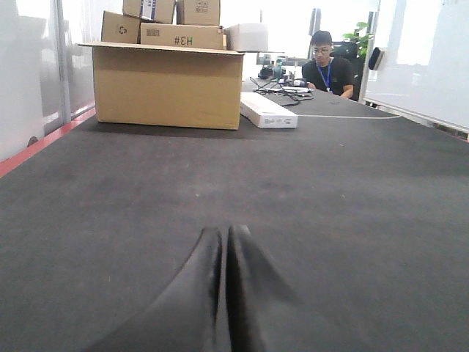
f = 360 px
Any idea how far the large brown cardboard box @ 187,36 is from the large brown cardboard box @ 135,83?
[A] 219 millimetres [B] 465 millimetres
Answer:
[A]
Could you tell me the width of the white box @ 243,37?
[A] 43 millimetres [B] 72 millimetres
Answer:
[B]
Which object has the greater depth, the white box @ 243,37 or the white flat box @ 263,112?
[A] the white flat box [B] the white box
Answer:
[A]
